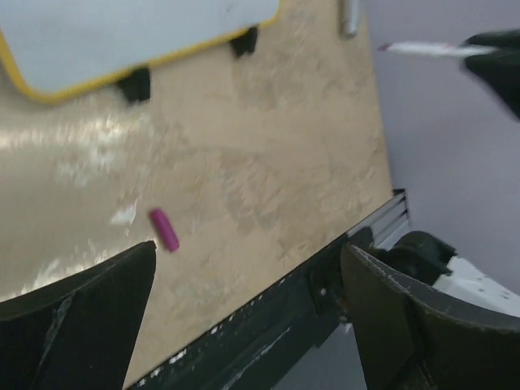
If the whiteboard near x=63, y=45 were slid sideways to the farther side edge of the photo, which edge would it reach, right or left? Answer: Right
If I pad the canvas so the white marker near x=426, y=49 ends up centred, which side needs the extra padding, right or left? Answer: Right
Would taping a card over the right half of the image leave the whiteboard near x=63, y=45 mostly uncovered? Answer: Yes
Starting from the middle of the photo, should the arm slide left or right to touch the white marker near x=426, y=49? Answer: Right
